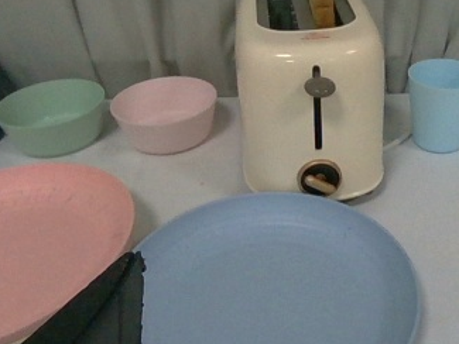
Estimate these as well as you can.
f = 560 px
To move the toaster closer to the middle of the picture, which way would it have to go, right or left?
left
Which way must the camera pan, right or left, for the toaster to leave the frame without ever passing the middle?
left
